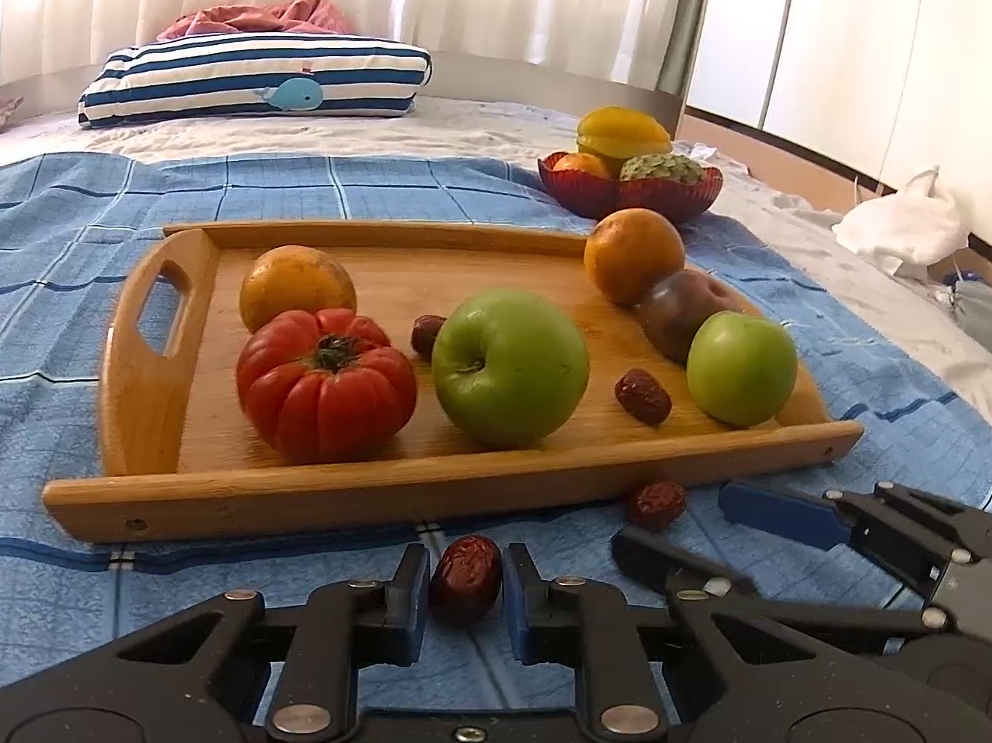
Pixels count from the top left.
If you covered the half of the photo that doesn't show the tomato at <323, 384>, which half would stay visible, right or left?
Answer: left
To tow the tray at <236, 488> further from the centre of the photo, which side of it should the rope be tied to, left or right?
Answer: left
